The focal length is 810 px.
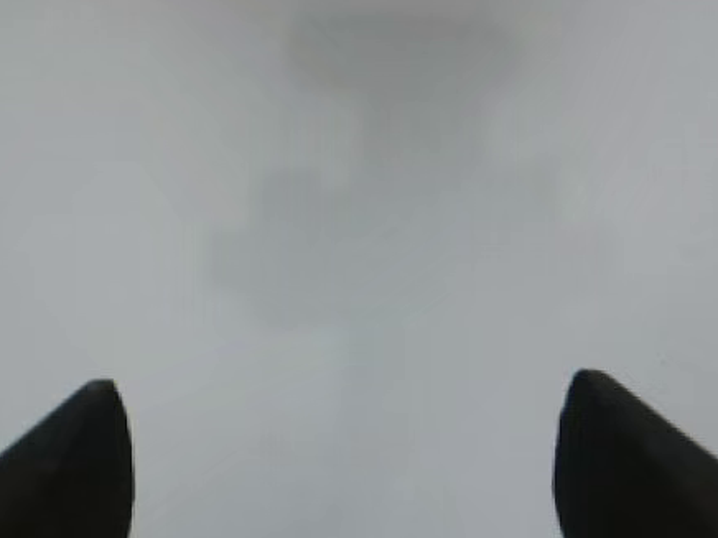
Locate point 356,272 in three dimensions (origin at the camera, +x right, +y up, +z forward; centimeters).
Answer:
(-0.1, -0.1, 29.9)

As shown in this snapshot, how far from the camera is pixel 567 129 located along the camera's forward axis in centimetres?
30.0

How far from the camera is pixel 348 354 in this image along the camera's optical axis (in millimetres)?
298

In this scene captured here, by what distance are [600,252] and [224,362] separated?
14.4cm

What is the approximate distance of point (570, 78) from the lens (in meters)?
0.301

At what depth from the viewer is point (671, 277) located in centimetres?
29.5

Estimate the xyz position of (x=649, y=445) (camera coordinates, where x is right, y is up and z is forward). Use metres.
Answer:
(0.034, -0.021, 0.096)

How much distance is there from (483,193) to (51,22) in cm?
17.7

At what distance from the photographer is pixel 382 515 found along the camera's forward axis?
29.3cm

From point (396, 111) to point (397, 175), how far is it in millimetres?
24

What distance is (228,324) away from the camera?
300mm

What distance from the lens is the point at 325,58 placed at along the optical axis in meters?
0.305

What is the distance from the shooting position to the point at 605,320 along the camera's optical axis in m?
0.295

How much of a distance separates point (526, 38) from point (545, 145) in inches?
1.61

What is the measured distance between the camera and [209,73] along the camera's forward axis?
307 mm

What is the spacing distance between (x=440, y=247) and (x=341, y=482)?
0.093 metres

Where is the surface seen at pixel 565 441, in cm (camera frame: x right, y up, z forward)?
(3.0, -2.5, 11.6)

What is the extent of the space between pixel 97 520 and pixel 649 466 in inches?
2.73
